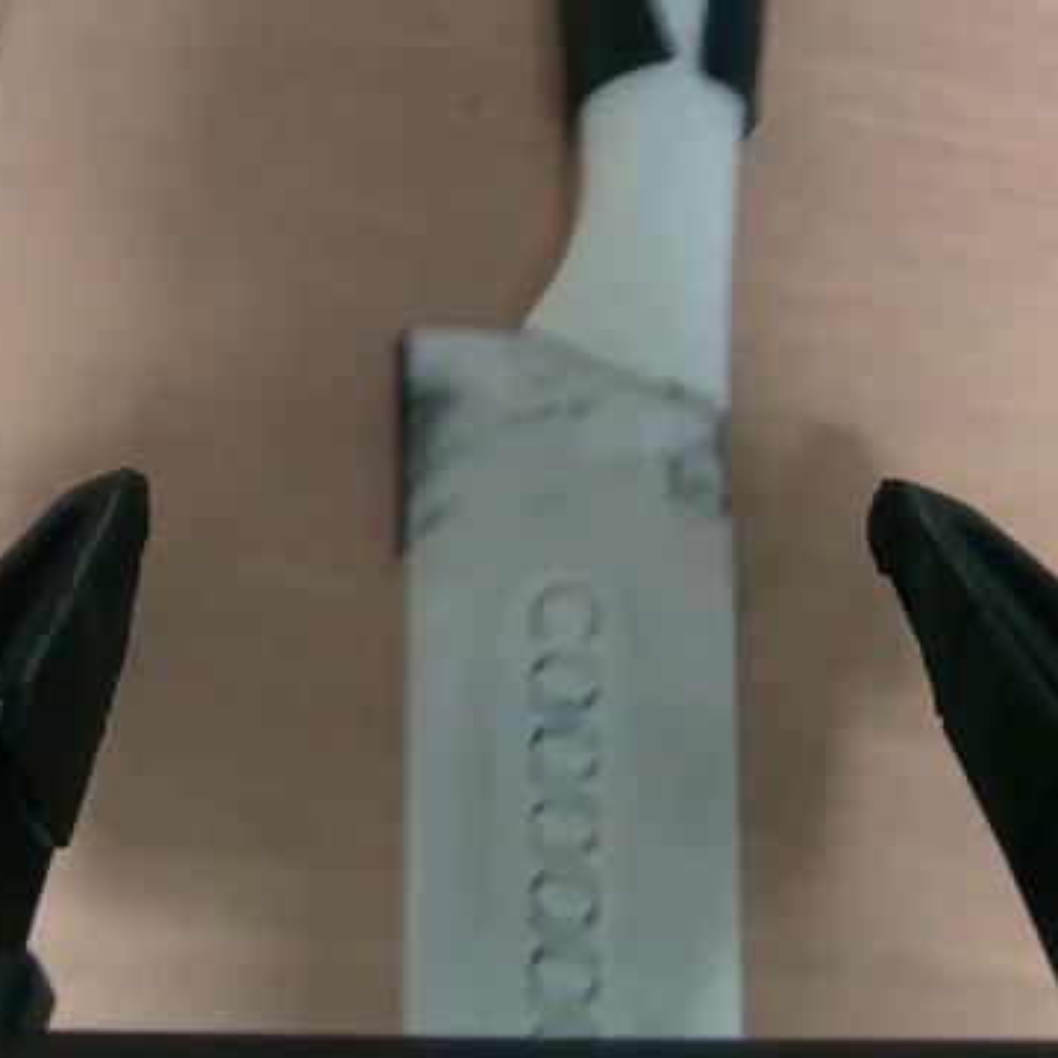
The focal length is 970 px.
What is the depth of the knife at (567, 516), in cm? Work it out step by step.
Real span ≈ 4.4 cm
Endpoints: (406, 513), (726, 520)
Span in pixels = √((726 - 406)² + (520 - 513)²) = 320 px
Distance = focal length · real span / span in pixels = 970 · 4.4 / 320 = 13.3 cm
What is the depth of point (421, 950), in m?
0.121
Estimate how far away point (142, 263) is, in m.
0.143
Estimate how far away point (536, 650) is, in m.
0.128
